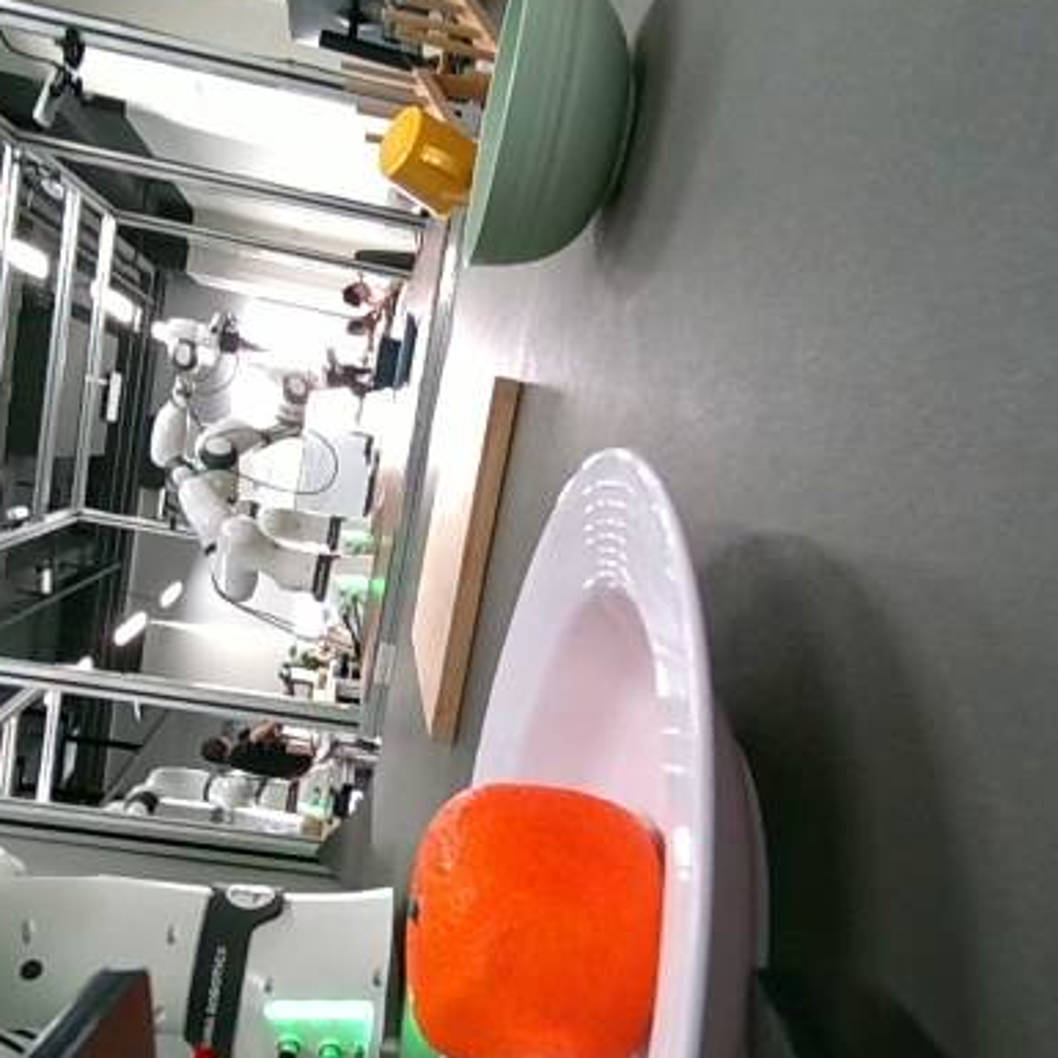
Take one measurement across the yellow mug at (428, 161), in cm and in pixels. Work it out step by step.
True span ≈ 6.5 cm
Edge pixels: (412, 195), (448, 124)
Apparent span = √((448 - 412)² + (195 - 124)²) = 80 px
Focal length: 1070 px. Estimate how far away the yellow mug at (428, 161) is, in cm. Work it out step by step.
Distance = focal length · true span / apparent span = 1070 · 6.5 / 80 = 86.9 cm
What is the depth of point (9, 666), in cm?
200.7
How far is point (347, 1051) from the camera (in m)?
0.757
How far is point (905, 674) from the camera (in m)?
0.170
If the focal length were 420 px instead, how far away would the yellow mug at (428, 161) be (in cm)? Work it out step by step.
Distance = focal length · true span / apparent span = 420 · 6.5 / 80 = 34.1 cm
